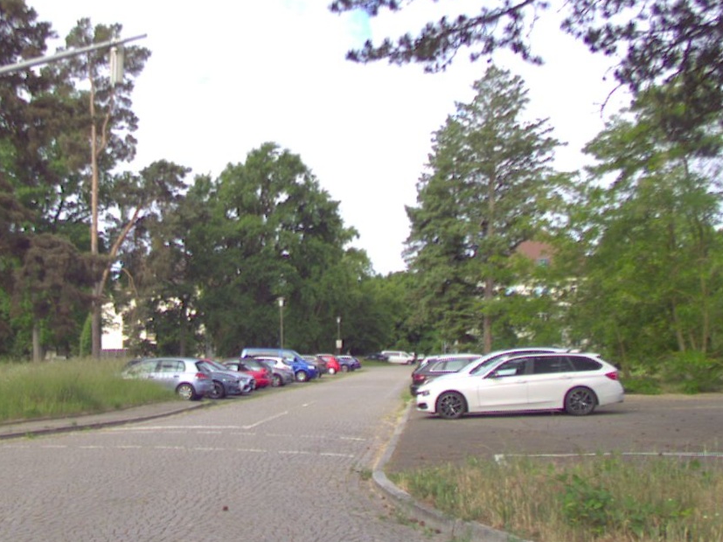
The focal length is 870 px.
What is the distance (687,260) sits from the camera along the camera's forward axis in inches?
1127

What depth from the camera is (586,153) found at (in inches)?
1202

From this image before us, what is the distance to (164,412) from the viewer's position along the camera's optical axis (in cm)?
2408

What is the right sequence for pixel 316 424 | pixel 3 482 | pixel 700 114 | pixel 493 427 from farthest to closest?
1. pixel 316 424
2. pixel 493 427
3. pixel 700 114
4. pixel 3 482

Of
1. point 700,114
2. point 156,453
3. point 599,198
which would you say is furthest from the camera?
point 599,198

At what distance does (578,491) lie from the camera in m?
7.63

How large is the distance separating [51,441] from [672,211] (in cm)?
2010

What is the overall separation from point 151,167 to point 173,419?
58674mm

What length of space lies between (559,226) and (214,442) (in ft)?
57.4

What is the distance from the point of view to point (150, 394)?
26.6 m

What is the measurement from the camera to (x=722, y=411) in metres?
21.8

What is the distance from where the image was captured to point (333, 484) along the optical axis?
34.8 feet

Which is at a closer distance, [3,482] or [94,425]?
[3,482]

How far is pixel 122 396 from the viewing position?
2405cm

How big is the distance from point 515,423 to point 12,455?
11.3 m

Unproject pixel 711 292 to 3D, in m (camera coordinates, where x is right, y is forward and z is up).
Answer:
(10.71, 30.37, -0.75)

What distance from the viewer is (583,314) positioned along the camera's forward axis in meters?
32.9

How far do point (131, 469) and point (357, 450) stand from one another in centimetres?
486

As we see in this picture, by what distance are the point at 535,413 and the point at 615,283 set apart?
44.2 ft

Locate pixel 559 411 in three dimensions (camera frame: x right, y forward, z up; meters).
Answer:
(4.34, 20.88, -3.11)

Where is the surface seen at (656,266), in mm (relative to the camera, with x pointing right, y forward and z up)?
(9877, 33033, 62)

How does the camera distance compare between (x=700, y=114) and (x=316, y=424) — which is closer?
(x=700, y=114)

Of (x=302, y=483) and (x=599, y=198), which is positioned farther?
(x=599, y=198)
